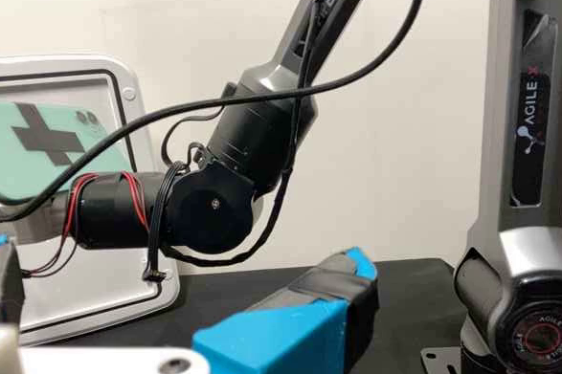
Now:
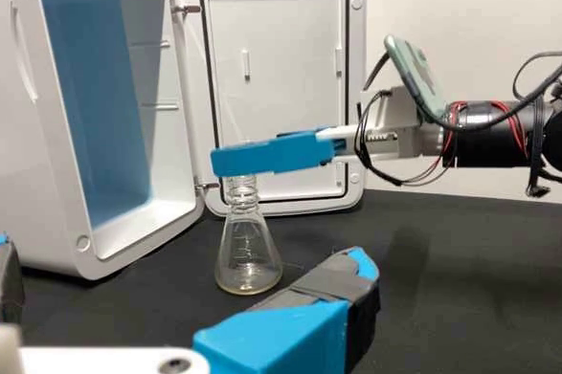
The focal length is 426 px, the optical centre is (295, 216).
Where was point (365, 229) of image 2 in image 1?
[180, 334]
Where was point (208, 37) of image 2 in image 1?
out of view
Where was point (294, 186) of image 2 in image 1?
[94, 296]
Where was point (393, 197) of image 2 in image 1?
[221, 281]
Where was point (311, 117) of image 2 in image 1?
hidden
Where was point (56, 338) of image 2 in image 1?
out of view
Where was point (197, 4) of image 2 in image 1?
out of view
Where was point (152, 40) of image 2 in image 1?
out of view
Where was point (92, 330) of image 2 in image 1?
out of view
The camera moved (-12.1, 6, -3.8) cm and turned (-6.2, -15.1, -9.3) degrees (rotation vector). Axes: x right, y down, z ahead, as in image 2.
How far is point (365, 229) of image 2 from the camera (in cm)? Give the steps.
In image 1: (180, 334)
Lens distortion: small
Without the rotation = (180, 334) rotated by (6.2, 15.1, 9.3) degrees = (283, 272)
Parallax in x = 283 - 365 = -82 px
Pixels from centre = 283 - 295 = -12 px
Depth = (focal length × move right - pixels from centre × move ahead) / parallax = (426 × (-12.1) - (-12) × (-3.8)) / (-82) = (-5154.6 - 45.6) / (-82) = -5200.2 / (-82) = 63.4 cm
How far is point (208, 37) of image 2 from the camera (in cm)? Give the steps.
In image 1: out of view, so can't triangulate
Estimated depth ≈ 61.9 cm
